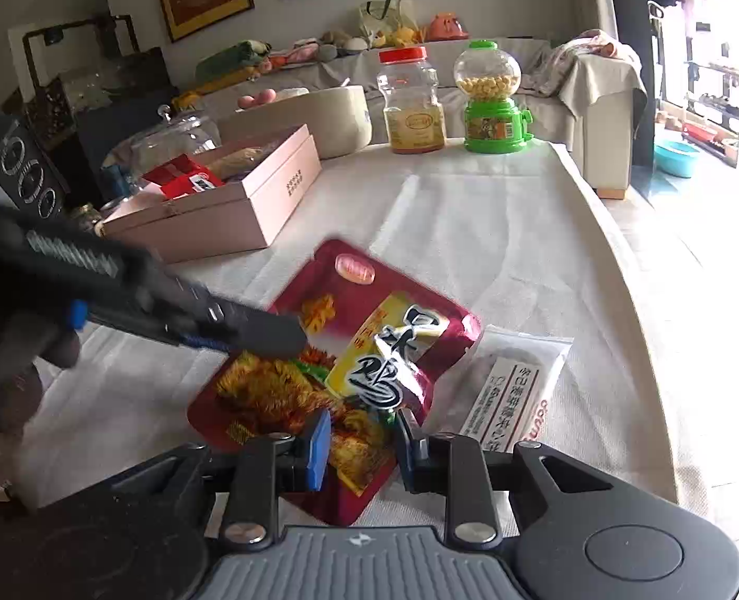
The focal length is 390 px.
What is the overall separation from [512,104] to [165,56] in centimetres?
282.9

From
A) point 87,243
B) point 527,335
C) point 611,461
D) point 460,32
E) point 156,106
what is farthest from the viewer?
point 156,106

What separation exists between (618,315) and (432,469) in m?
0.16

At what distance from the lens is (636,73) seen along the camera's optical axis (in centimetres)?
108.0

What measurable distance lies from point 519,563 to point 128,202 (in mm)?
486

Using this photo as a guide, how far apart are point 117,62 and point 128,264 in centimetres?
282.0

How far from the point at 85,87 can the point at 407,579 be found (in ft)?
8.72

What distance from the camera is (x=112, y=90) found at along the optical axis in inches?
71.13

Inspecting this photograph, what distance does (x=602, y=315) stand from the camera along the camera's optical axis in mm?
193

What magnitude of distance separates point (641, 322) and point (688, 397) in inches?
2.04

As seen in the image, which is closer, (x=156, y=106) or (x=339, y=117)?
(x=339, y=117)

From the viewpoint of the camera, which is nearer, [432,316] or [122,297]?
[122,297]

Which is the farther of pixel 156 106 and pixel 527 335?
pixel 156 106

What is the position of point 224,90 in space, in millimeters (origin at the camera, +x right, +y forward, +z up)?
(-899, 2081, 1336)

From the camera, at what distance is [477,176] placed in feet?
1.28

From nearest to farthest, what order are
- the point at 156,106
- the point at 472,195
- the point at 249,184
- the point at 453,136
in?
the point at 249,184, the point at 472,195, the point at 453,136, the point at 156,106

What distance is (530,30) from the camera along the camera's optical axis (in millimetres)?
1678

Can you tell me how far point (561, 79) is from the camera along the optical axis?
1.26 metres

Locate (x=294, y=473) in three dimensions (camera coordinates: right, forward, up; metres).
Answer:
(-0.018, 0.086, -0.041)

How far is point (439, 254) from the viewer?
27.5cm

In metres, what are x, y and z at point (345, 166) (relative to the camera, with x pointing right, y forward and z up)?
(-0.031, 0.488, 0.174)

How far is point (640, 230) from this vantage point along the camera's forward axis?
4.073ft

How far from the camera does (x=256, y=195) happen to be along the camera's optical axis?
32.4 centimetres
